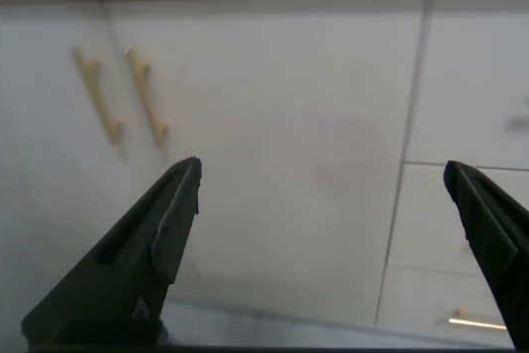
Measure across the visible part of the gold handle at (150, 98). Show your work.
Real span ≈ 12.6 cm
Edge pixels: (133, 47), (165, 142)
Apparent span = √((165 - 133)² + (142 - 47)²) = 100 px
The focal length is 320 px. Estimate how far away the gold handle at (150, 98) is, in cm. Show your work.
Distance from the camera = focal length · real span / apparent span = 320 · 12.6 / 100 = 40.3 cm
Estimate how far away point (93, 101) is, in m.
0.427
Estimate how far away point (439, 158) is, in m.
0.386
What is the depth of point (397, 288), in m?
0.543
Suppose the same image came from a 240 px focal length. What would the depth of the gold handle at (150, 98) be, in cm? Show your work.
Distance from the camera = focal length · real span / apparent span = 240 · 12.6 / 100 = 30.2 cm
